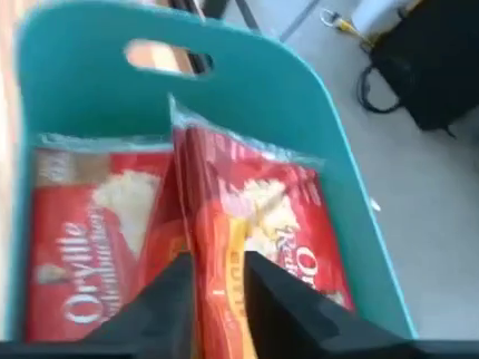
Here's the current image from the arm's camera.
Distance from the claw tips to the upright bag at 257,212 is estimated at 7.0 centimetres.
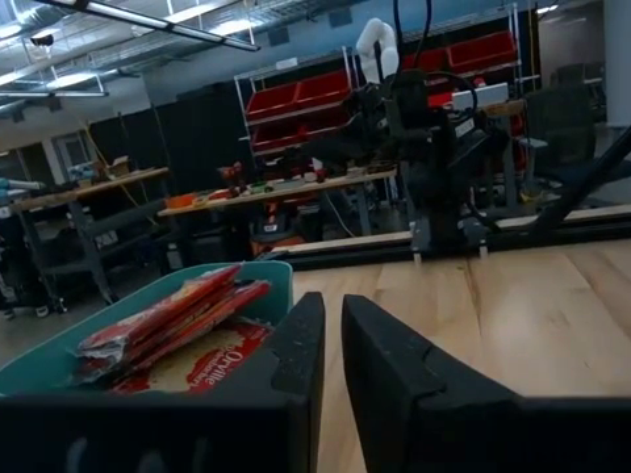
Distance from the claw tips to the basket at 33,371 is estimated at 38.3 centimetres.
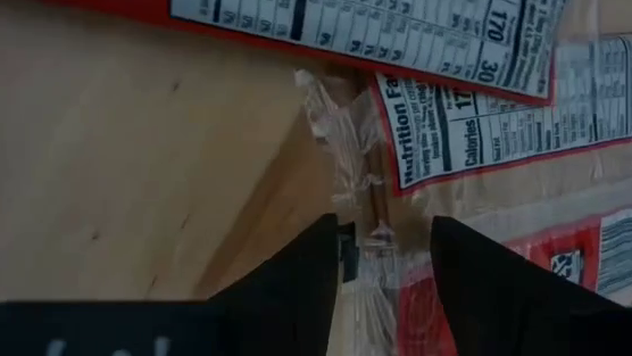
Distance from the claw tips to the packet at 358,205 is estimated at 1.3 centimetres.
